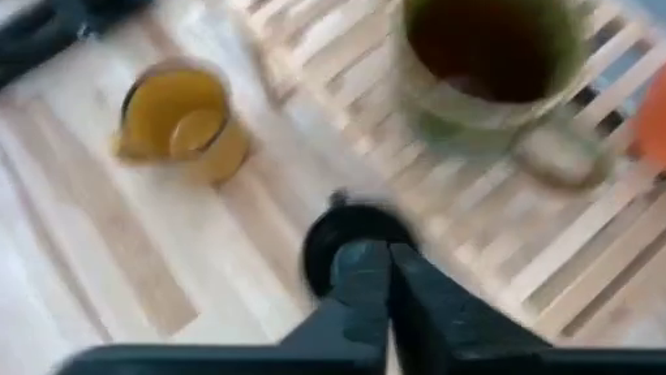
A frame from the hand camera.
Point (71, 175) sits 526 mm from the camera.
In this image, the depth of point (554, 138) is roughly 310 mm.
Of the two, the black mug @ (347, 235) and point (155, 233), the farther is point (155, 233).
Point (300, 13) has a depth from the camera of 365 mm.
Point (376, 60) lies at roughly 343 mm from the camera.
